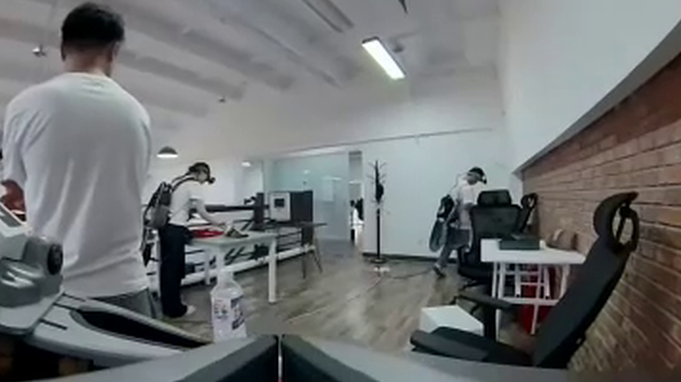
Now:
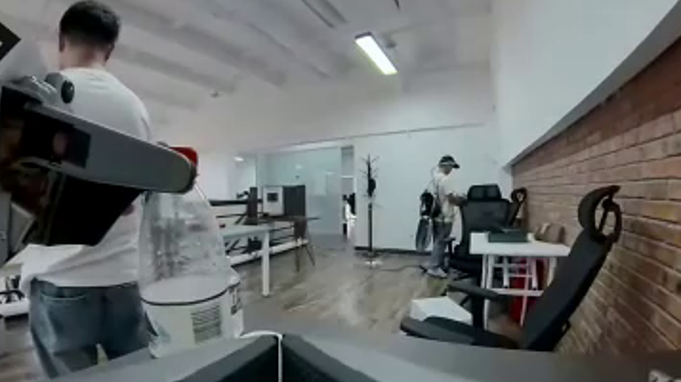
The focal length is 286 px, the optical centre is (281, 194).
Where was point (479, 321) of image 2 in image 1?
[491, 332]
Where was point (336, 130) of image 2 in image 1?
[344, 136]
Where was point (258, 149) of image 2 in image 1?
[265, 155]
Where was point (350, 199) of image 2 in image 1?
[357, 205]
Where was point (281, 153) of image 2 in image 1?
[288, 159]
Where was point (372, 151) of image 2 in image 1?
[380, 157]
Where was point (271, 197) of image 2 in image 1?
[278, 203]
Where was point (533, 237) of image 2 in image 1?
[545, 244]
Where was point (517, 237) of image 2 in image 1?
[529, 244]
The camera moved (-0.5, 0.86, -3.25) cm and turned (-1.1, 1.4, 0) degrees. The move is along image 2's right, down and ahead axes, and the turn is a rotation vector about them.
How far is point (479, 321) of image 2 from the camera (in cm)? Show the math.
Same point in image 1: (491, 332)
Lens distortion: too large to triangulate
Estimated depth ~ 113.7 cm
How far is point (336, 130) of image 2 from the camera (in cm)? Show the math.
Same point in image 1: (344, 136)
Lens distortion: small
Without the rotation = (344, 136) rotated by (1.1, -1.4, 0) degrees = (337, 131)
Shift in x = 337 - 336 = 1 px, too small to triangulate
Estimated depth ~ 534.1 cm
